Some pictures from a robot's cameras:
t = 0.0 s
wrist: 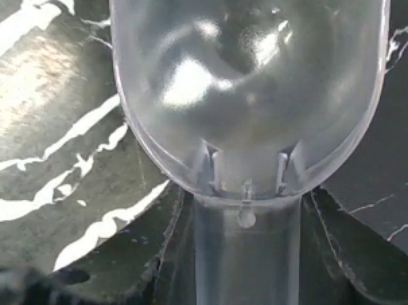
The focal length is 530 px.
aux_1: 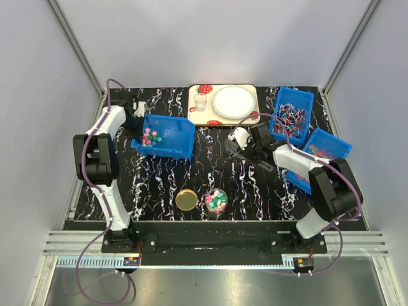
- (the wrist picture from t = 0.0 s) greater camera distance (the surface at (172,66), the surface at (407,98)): the surface at (407,98)
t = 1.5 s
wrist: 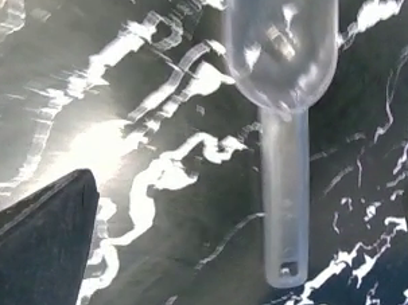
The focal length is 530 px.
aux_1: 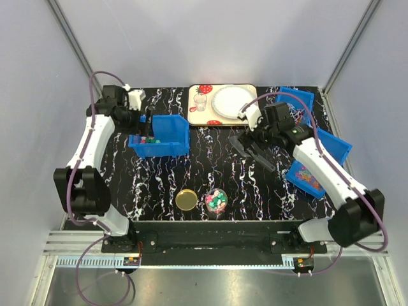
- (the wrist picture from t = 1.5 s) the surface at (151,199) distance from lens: 33 centimetres
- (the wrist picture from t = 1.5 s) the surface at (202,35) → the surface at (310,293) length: 18 centimetres
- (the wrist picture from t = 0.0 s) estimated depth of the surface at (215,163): 13 centimetres
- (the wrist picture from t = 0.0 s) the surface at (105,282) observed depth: 8 centimetres
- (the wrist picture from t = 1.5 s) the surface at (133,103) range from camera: 32 centimetres
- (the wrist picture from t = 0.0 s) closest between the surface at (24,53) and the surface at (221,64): the surface at (221,64)
